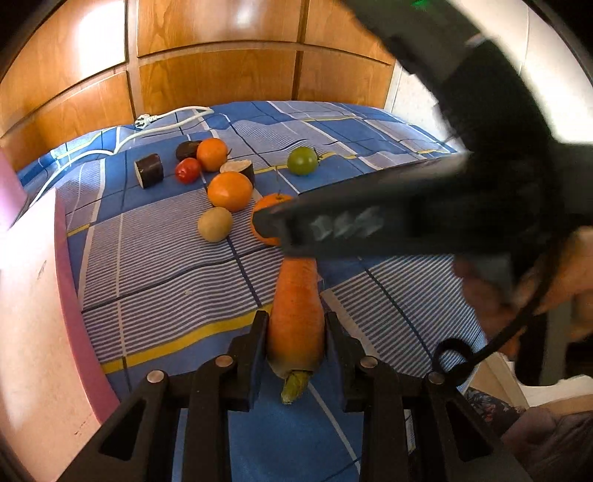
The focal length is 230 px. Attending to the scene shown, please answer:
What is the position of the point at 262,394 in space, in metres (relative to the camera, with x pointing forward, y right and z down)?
(0.099, -0.016, 0.068)

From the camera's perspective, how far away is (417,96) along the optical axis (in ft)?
1.670

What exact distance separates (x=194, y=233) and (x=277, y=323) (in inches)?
4.11

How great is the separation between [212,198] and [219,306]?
0.306 feet

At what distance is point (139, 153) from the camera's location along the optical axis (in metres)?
0.231

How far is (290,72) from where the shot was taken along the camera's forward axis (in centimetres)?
41.6

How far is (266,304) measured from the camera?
5.20 inches

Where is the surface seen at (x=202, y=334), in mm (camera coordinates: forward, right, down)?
(115, -51, 42)

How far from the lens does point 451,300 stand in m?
0.145

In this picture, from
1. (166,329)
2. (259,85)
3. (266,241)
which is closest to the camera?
(166,329)

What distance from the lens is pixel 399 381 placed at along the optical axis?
2.67 inches

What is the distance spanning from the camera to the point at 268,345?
4.03 inches

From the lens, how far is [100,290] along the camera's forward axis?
0.389 ft

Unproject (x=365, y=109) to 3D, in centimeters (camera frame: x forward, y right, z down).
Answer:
(50.2, 19.5, -40.5)

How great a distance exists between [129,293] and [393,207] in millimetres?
157

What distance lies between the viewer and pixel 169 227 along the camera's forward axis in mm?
167

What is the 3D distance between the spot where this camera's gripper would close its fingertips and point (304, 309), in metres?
0.027

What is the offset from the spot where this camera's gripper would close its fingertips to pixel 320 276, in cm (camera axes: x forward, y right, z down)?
(1.8, 1.8, -2.3)

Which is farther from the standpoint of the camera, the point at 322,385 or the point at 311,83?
the point at 311,83

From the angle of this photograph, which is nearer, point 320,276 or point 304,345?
point 304,345

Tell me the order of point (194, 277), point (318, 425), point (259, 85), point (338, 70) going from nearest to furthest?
point (318, 425)
point (194, 277)
point (259, 85)
point (338, 70)

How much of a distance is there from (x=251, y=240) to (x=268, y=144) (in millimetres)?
182

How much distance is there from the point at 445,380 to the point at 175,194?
0.246m

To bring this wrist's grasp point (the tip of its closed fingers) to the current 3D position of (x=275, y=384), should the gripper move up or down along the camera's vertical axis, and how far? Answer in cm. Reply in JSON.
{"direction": "down", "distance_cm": 2.9}

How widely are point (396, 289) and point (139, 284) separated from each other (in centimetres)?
17.7

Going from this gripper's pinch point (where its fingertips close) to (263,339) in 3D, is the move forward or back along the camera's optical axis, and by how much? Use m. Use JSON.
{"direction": "back", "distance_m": 0.033}

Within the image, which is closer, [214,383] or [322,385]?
[214,383]
